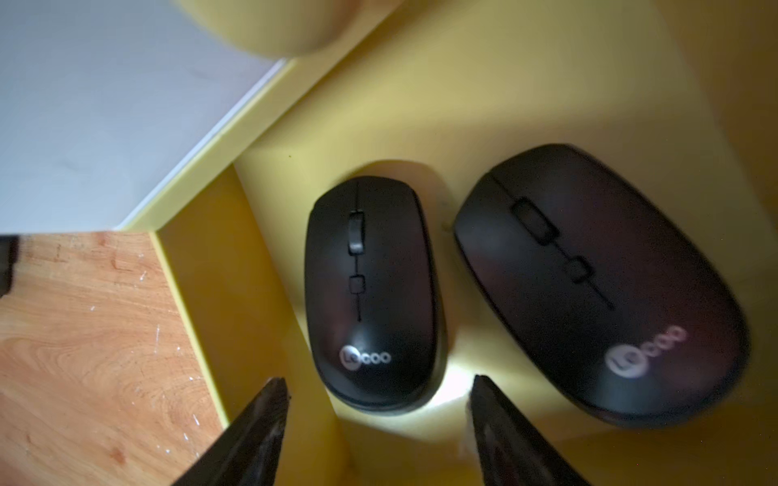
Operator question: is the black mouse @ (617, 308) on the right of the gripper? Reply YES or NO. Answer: YES
